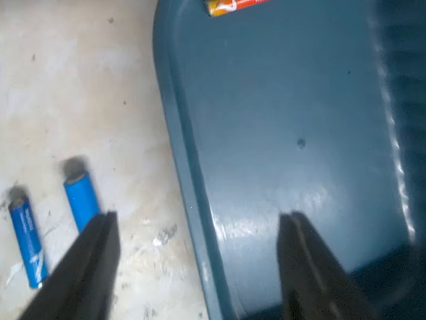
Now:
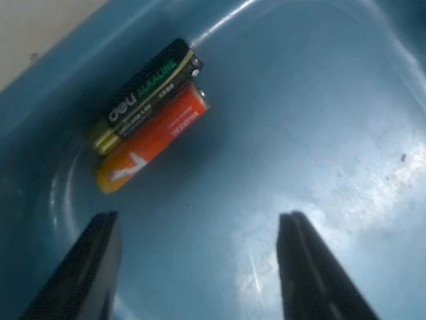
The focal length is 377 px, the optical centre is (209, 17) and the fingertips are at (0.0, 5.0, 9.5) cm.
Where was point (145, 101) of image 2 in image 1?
out of view
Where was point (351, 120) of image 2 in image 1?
[335, 39]
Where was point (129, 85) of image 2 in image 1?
out of view
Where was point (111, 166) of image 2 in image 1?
[219, 1]
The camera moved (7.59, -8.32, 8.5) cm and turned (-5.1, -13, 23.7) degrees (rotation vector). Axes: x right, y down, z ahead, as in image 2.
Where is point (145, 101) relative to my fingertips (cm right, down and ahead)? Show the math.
Same point in image 1: out of view, so can't triangulate
Estimated depth: about 11.9 cm
Right of the camera: about -2.0 cm
Down from the camera: about 2.5 cm
Offset = (right, down, depth) - fingertips = (-2.0, 2.5, 11.9) - (0.0, 5.0, 9.5) = (-2.0, -2.5, 2.4) cm
Between the fingers? no
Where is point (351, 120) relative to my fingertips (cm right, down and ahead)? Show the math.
Same point in image 1: (335, 39)
Lens distortion: small
With the camera's turn undone = (335, 39) rotated by (5.1, 13, -23.7) degrees = (429, -71)
Parallax in y = -71 - 120 = -191 px
Pixels from centre = -71 - 17 = -88 px
Depth = (focal length * move down - pixels from centre * move ahead) / parallax = (377 * (-8.32) - (-88) * 8.5) / (-191) = (-3136.64 - (-748)) / (-191) = -2388.64 / (-191) = 12.5 cm
Right of the camera: about 4.7 cm
Down from the camera: about 3.2 cm
Offset = (right, down, depth) - fingertips = (4.7, 3.2, 12.5) - (0.0, 5.0, 9.5) = (4.7, -1.8, 3.0) cm
Between the fingers? no
